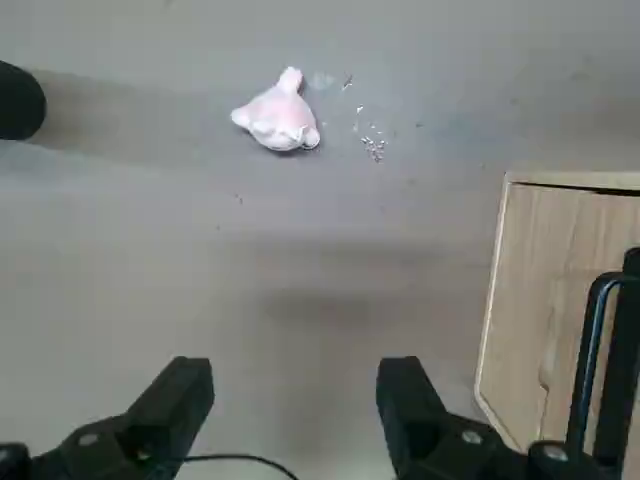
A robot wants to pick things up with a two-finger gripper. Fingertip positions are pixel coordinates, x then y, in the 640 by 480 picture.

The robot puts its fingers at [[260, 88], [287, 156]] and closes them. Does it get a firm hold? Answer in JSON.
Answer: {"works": true}

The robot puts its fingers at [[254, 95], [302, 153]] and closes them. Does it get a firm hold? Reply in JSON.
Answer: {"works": true}

